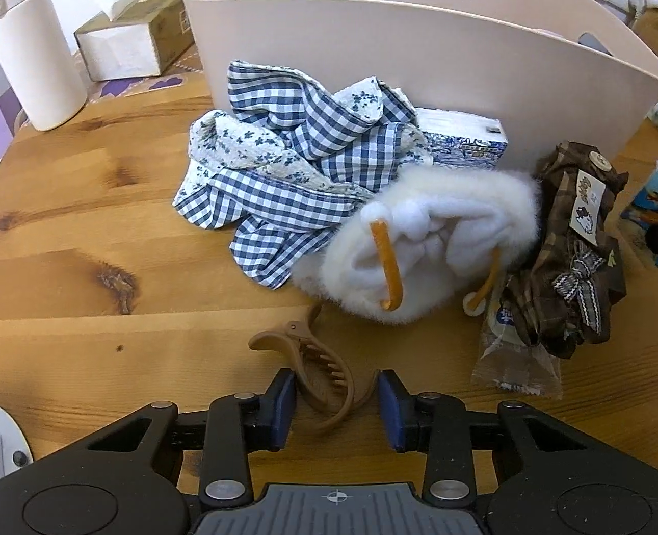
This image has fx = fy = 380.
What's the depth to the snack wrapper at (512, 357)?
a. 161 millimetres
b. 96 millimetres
a. 161 millimetres
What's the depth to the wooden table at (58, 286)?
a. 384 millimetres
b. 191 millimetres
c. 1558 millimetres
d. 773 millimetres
b. 191 millimetres
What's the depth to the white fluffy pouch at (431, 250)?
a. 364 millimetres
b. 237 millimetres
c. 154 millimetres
c. 154 millimetres
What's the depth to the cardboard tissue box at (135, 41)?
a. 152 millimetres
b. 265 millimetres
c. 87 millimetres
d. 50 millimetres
b. 265 millimetres
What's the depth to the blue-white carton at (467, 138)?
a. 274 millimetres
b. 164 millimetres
b. 164 millimetres
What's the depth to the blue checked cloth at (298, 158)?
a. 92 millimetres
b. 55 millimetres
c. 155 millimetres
c. 155 millimetres
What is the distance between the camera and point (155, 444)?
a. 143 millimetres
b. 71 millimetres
b. 71 millimetres
